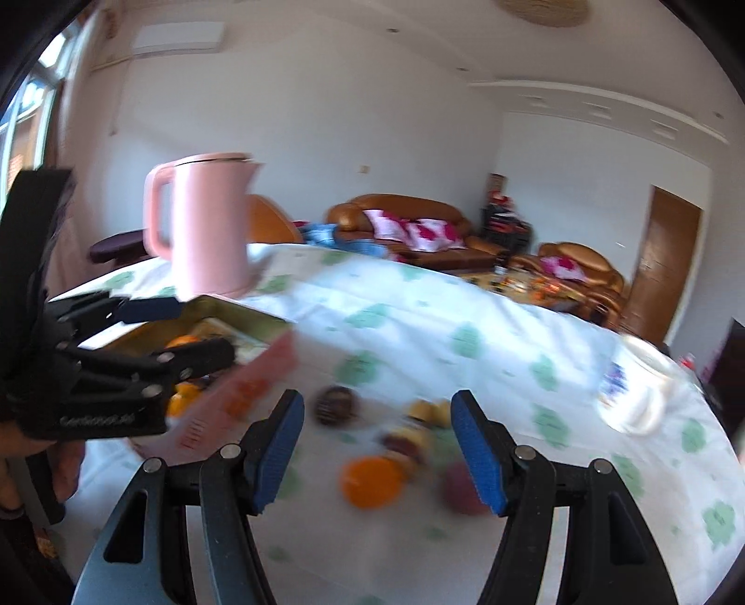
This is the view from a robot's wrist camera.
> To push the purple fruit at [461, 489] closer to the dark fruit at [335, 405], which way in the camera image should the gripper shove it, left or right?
left
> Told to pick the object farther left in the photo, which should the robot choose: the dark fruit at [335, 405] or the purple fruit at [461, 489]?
the dark fruit
